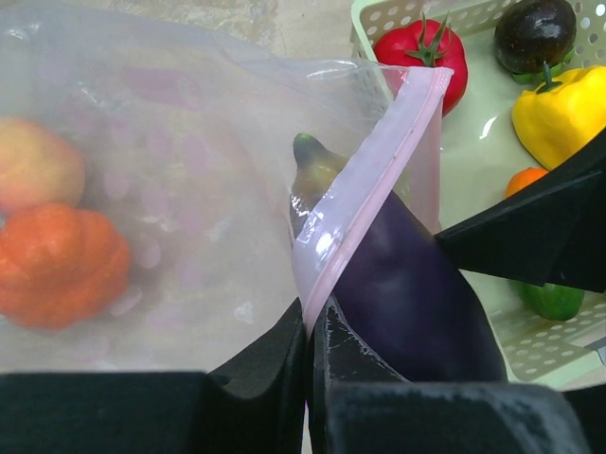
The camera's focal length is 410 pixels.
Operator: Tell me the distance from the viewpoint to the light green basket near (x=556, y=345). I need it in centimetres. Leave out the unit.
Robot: 27.4
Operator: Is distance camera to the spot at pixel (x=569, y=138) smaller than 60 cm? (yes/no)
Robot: Yes
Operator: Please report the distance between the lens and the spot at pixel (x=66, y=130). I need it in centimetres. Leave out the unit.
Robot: 34.3
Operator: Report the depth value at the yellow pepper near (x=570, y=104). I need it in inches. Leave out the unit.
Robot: 11.5
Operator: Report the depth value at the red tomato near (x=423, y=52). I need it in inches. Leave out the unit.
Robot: 11.5
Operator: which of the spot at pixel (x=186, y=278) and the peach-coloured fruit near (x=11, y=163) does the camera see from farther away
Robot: spot at pixel (x=186, y=278)
